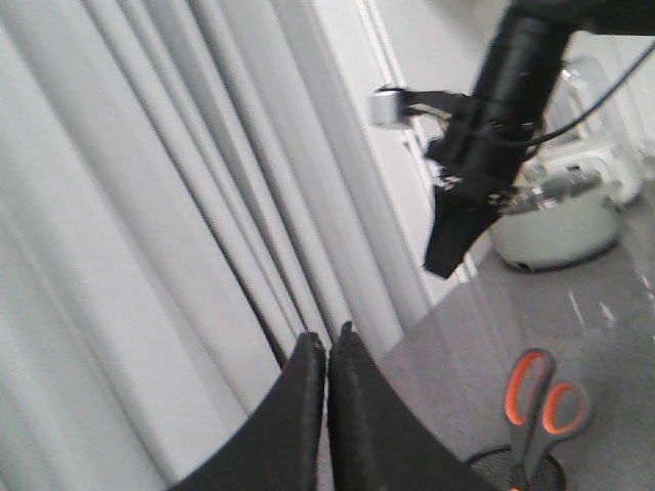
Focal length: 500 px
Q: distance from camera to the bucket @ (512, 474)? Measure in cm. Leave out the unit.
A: 41.3
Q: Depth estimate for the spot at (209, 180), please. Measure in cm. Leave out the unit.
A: 72.5
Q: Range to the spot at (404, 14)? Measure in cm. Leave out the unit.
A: 104.1
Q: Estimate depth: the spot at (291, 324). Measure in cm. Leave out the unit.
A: 81.7
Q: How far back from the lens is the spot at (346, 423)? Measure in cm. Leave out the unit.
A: 7.7
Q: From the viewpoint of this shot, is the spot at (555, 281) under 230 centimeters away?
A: yes
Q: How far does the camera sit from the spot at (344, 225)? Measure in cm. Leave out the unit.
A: 92.9
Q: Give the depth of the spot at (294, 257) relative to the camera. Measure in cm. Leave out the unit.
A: 83.9
